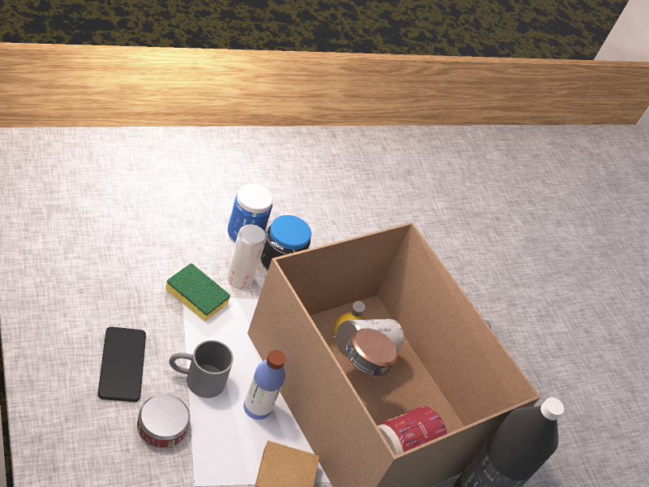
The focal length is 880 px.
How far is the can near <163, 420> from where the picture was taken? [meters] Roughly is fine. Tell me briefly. Estimated at 1.4 meters.
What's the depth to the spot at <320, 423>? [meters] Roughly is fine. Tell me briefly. Approximately 1.5 meters.
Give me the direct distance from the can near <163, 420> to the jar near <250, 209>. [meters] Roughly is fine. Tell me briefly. approx 0.5 meters
